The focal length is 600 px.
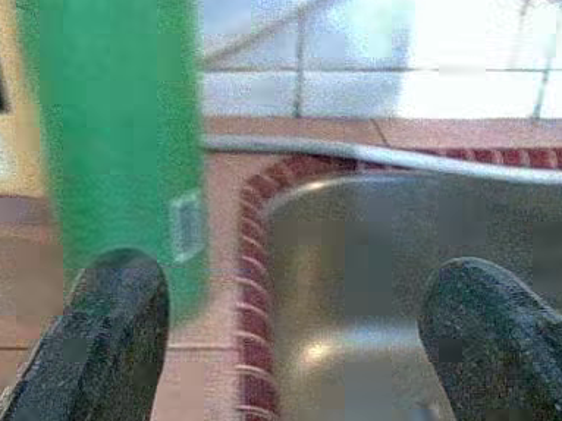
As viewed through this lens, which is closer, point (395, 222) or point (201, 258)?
point (201, 258)

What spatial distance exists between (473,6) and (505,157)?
11.4cm

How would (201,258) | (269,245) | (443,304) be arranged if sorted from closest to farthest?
(443,304) → (201,258) → (269,245)

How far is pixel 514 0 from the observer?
44.0 centimetres

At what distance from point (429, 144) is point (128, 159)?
0.917 ft

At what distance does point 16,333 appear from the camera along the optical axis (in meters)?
0.229

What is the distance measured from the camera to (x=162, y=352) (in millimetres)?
100

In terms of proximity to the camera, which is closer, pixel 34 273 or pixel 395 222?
pixel 34 273

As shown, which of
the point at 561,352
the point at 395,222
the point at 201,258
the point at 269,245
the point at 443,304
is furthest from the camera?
the point at 395,222

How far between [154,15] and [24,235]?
0.159 m

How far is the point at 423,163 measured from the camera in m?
0.394

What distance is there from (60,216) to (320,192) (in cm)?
19.8

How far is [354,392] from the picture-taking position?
1.350 feet

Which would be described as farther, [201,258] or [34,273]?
[34,273]

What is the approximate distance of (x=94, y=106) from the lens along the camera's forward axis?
188mm

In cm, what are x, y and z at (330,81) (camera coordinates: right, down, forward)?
(3.7, -9.6, 45.3)

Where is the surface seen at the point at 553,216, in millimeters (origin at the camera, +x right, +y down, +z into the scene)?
(189, 5, 420)

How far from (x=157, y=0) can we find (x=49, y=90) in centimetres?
4.5

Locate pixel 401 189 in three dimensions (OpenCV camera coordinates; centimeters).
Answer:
(8.0, -1.3, 40.2)

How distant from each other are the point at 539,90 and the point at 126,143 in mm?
380

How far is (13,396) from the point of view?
0.207 ft

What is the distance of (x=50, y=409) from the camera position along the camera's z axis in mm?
61

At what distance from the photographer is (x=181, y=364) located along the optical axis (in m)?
0.219
